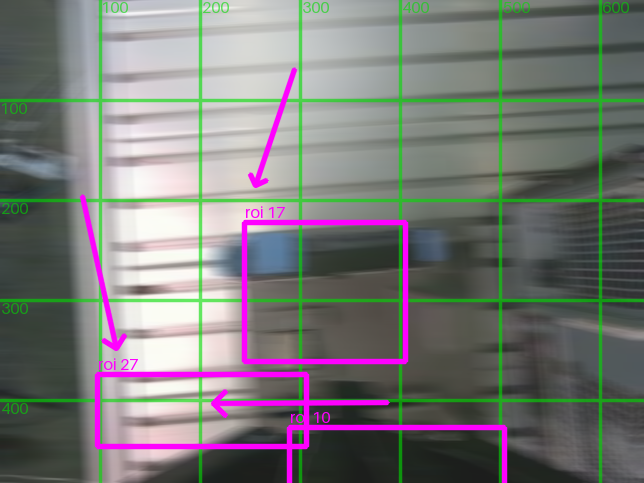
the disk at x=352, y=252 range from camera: 0.216 m
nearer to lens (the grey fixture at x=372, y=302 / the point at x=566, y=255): The point at x=566, y=255
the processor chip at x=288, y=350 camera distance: 0.349 m
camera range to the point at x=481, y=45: 0.384 m
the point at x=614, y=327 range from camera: 0.246 m
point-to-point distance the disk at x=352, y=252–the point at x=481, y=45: 0.295 m
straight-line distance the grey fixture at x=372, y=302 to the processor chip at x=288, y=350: 0.087 m
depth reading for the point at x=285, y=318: 0.353 m
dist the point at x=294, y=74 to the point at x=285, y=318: 0.228 m
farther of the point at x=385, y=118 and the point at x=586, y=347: The point at x=385, y=118
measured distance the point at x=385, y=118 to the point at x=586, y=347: 0.250 m
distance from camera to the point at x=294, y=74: 0.378 m
